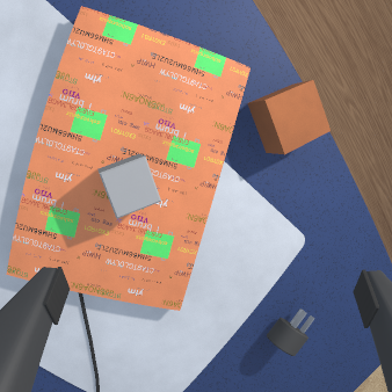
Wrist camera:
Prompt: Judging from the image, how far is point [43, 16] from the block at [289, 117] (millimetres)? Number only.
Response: 204

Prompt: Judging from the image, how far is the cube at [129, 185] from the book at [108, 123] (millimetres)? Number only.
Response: 51

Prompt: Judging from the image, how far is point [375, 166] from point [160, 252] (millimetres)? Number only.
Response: 1185

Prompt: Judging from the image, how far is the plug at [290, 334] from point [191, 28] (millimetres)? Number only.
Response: 275

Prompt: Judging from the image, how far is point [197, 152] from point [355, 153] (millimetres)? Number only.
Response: 1083

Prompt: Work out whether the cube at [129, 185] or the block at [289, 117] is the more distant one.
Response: block

